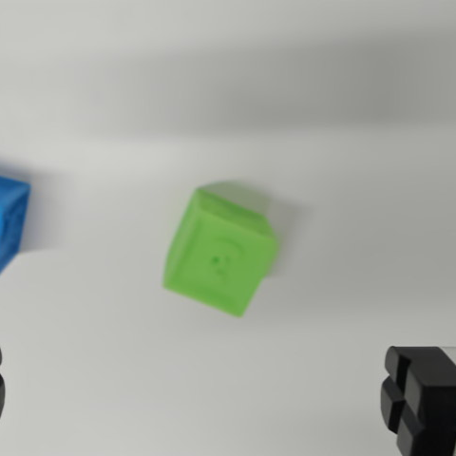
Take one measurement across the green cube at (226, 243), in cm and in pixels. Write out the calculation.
Actual span ≈ 7.1 cm
Opposite edges: (200, 301), (243, 206)
Span in pixels = √((243 − 200)² + (301 − 206)²) = 104 px
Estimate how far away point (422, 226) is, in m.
0.34
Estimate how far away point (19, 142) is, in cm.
31.4
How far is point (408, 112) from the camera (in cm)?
31.2
